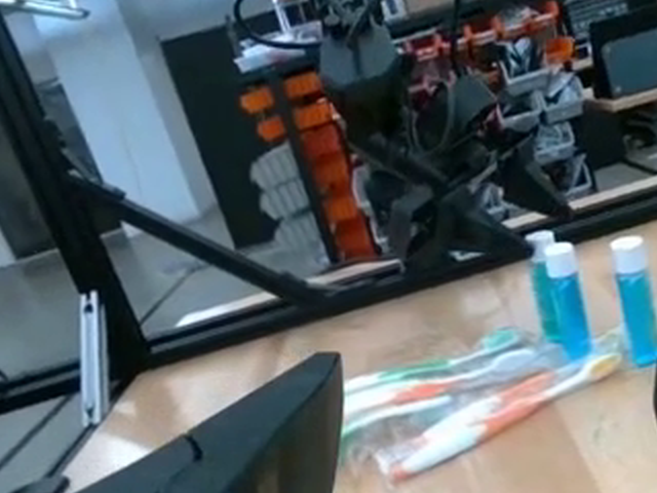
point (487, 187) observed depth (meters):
0.59
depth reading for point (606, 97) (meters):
2.19
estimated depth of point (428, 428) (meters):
0.46
